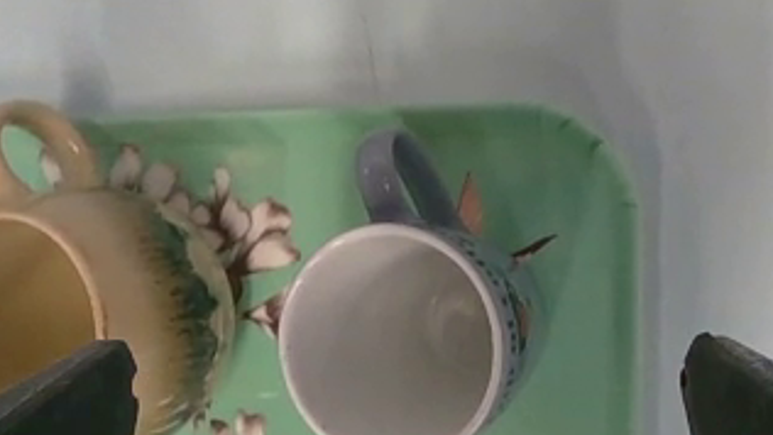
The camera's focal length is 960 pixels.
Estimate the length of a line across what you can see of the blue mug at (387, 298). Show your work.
Physical size ≈ 6.9 cm
Edges: (309, 260), (526, 367)
Size in pixels = √((526 − 309)² + (367 − 260)²) = 242 px
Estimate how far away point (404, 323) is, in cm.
32.7
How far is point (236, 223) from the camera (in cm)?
38.9
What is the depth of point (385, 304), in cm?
31.5
